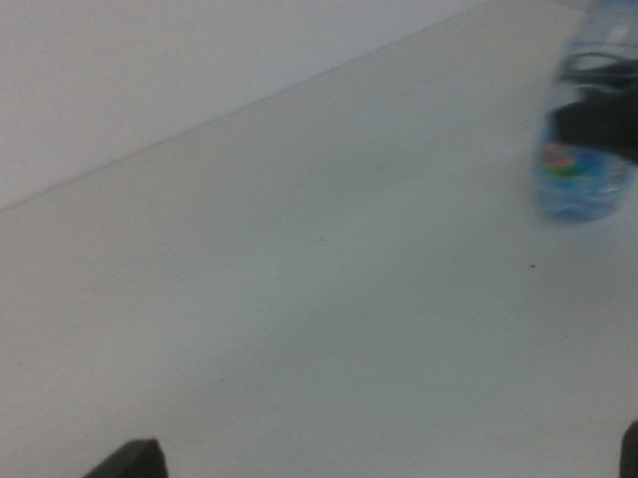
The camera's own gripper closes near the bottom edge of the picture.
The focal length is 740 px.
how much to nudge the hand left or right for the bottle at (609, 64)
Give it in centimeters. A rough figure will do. Best guess: 14 centimeters to the right.
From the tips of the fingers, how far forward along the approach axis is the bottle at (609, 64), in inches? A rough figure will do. About 14 inches along the axis.
